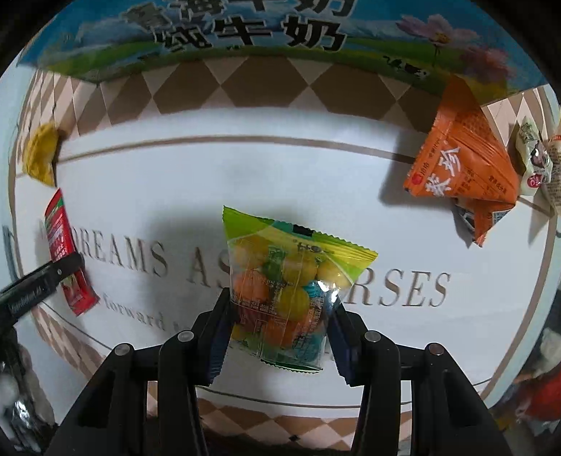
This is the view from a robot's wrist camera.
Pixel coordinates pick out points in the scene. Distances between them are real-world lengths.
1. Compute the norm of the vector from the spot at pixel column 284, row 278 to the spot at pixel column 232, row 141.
approx. 9.2 centimetres
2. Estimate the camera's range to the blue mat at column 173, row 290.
no blue mat visible
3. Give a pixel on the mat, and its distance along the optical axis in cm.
column 243, row 178, 13.4 centimetres
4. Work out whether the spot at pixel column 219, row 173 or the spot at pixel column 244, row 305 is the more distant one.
the spot at pixel column 219, row 173
